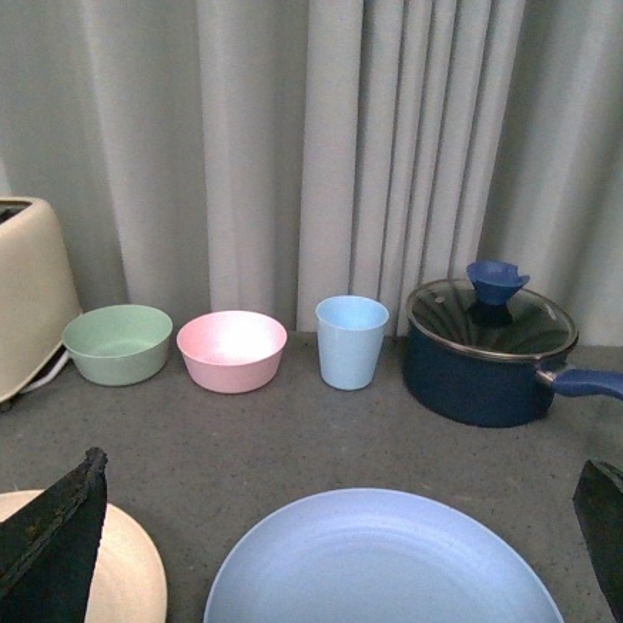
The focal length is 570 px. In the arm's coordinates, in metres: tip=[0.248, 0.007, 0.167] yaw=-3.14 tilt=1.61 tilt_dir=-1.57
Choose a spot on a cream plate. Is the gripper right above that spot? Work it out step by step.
Cream plate: at (126, 588)
Spot straight below the gripper: below the picture
Error right in the picture ≈ -0.122 m
Error up in the picture ≈ 0.178 m
Picture right, in the arm's axes = (cos(yaw), sin(yaw)) = (cos(-3.14), sin(-3.14)) = (-1.000, -0.002)
Picture up, in the arm's axes = (-sin(yaw), cos(yaw)) = (0.002, -1.000)
Move = error right × picture right + error up × picture up = -0.122 × (-1.000, -0.002) + 0.178 × (0.002, -1.000) = (0.122, -0.178) m
Goal = tip + move = (0.248, 0.007) + (0.122, -0.178) = (0.370, -0.171) m
Length of the move = √(0.122² + (-0.178)²) = 0.216 m
Lined up (within 0.02 m)? 0.216 ≥ 0.02, so no
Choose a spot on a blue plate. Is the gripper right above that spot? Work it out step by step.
Blue plate: at (389, 596)
Spot straight below the gripper: below the picture
Error right in the picture ≈ 0.054 m
Error up in the picture ≈ 0.185 m
Picture right, in the arm's axes = (cos(yaw), sin(yaw)) = (cos(-3.14), sin(-3.14)) = (-1.000, -0.002)
Picture up, in the arm's axes = (-sin(yaw), cos(yaw)) = (0.002, -1.000)
Move = error right × picture right + error up × picture up = 0.054 × (-1.000, -0.002) + 0.185 × (0.002, -1.000) = (-0.054, -0.185) m
Goal = tip + move = (0.248, 0.007) + (-0.054, -0.185) = (0.194, -0.178) m
Length of the move = √((-0.054)² + (-0.185)²) = 0.193 m
Lined up (within 0.02 m)? 0.193 ≥ 0.02, so no
